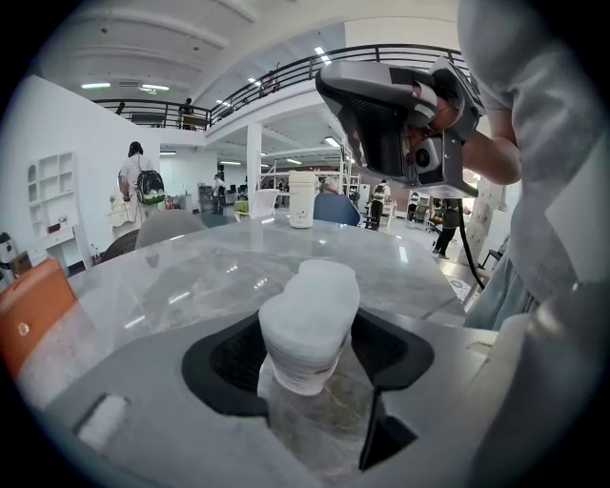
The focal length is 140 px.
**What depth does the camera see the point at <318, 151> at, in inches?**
Estimated at 95.1 in.

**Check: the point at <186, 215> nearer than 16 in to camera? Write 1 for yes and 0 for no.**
0

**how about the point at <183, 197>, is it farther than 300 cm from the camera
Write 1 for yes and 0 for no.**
1

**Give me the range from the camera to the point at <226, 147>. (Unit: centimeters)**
Looks like 445.9 cm.

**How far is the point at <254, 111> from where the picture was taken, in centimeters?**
It's roughly 251.5 cm from the lens.

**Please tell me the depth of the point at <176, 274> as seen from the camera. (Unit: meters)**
Depth: 0.205 m.

